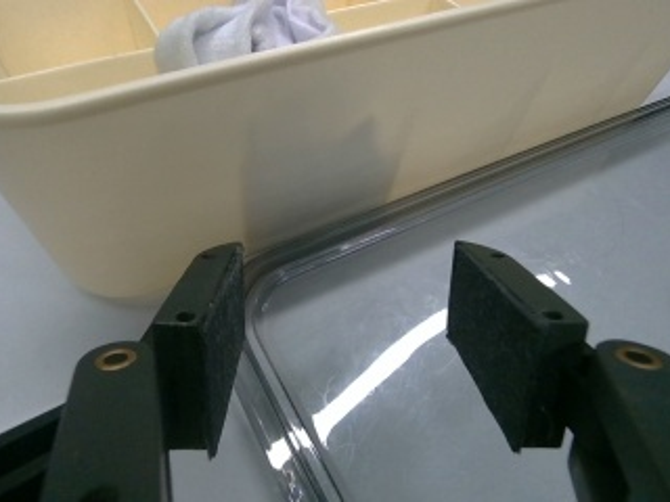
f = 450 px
Prompt: Which of these two is further from the camera: the surface at (467, 208), the surface at (277, 84)?
Response: The surface at (467, 208).

Prompt: Checking: how far is the surface at (7, 310) from my camera right now (mm)?
Response: 134mm.

Prompt: What's the distance to the surface at (166, 157) from the camera position (mm)?
Response: 104mm.

